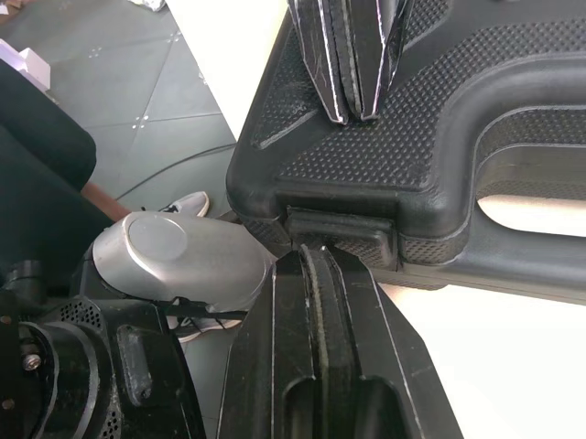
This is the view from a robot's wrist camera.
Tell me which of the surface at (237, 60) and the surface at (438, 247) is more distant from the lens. the surface at (237, 60)
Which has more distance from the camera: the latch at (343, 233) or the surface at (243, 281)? the surface at (243, 281)
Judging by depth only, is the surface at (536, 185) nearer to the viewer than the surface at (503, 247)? nope
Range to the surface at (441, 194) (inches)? about 3.3 inches
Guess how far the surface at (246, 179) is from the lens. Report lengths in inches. about 4.2 inches
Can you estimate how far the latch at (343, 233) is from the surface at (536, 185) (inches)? about 2.7 inches
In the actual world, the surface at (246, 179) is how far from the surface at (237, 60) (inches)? about 5.3 inches
